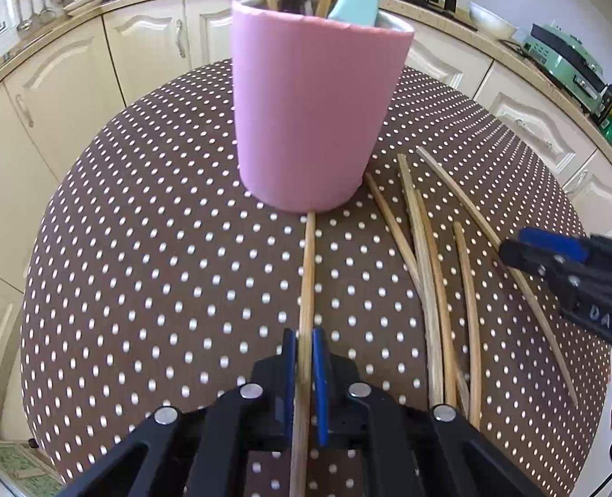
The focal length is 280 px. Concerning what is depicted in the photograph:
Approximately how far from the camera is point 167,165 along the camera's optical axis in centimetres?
15.7

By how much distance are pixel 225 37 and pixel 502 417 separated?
2.958 ft

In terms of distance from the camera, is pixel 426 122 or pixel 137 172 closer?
pixel 137 172

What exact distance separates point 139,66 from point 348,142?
1042mm

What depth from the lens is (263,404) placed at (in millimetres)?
74

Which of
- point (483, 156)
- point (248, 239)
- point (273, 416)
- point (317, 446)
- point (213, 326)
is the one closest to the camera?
point (273, 416)

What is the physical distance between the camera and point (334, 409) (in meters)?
0.07

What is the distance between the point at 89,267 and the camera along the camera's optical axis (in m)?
0.12

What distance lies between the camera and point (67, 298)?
105 millimetres

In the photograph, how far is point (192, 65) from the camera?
681mm

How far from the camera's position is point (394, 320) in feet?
0.41

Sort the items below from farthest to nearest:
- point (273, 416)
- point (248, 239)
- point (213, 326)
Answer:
point (248, 239)
point (213, 326)
point (273, 416)

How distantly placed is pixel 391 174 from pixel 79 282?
8.00 inches

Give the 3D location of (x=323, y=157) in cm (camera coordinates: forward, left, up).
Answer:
(11.9, -0.8, 4.1)

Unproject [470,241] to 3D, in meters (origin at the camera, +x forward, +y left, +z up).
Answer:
(0.159, -0.109, 0.006)

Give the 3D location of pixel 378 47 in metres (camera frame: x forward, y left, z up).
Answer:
(0.073, -0.025, 0.069)

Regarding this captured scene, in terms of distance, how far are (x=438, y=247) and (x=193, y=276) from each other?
0.14m

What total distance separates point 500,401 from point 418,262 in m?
0.10

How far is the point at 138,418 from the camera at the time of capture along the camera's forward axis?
0.09 metres

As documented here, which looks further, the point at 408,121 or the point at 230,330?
the point at 408,121

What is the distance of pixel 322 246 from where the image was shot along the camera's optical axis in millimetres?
142

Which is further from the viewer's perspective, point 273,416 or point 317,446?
point 317,446

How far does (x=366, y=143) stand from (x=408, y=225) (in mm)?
60
